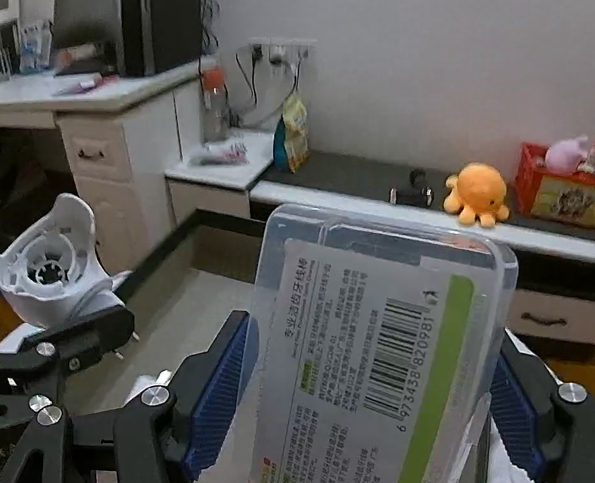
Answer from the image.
3D dist the spot at (295, 167) to the barcode label @ (375, 381) (inches): 47.4
distance camera to the barcode label @ (375, 381) (inches): 3.4
depth excess of the spot at (555, 302) over the spot at (355, 317) (inches): 33.2
the spot at (94, 13) camera distance (inches): 46.9
lens-to-spot at (295, 167) distance (inches): 49.5
sensor-to-spot at (328, 74) distance (inches): 47.7
sensor-to-spot at (441, 96) distance (inches): 44.0
real distance the spot at (355, 317) to the spot at (590, 162) (inches): 49.6
